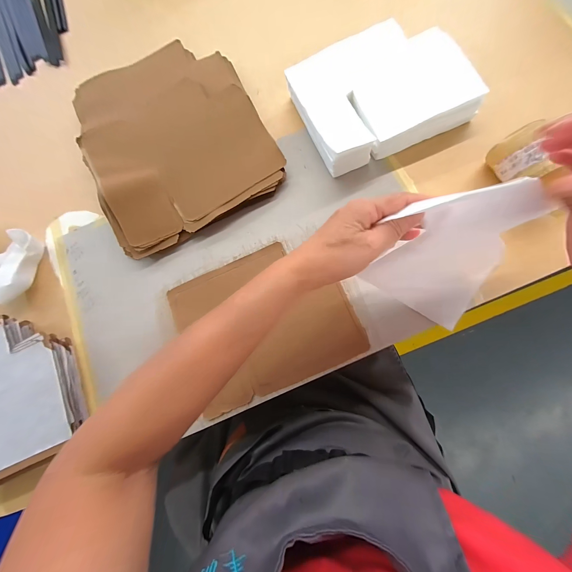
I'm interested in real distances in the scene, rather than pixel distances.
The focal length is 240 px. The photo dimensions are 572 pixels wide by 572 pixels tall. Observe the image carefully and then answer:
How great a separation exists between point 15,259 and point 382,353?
614 mm

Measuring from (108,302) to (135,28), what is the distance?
0.523 meters

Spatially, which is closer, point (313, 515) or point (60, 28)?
point (313, 515)

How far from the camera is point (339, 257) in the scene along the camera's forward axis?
0.206 meters

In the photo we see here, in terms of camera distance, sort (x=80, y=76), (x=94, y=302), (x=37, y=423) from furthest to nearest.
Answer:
(x=80, y=76), (x=94, y=302), (x=37, y=423)

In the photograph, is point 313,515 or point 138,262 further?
point 138,262

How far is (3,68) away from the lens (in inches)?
17.04

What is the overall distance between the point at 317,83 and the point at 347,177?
0.460 ft

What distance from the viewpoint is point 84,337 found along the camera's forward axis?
1.188ft

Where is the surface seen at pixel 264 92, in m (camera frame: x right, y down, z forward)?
(-0.037, -0.326, 0.407)

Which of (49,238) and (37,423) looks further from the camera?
(49,238)

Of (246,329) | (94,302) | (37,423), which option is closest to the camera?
(246,329)

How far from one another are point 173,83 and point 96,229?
0.253 metres

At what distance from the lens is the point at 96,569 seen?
0.144m

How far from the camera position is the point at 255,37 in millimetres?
431

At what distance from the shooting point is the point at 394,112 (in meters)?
0.336

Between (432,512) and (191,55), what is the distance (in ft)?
2.167

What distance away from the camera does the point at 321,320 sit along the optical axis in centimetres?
33.3

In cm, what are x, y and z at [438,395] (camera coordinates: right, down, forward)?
(62.0, 44.3, 98.2)

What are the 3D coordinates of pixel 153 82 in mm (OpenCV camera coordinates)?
(-202, -311, 370)

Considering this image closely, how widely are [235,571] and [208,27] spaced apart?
2.448 ft

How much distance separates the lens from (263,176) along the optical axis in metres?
0.363

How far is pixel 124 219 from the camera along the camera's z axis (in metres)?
0.341
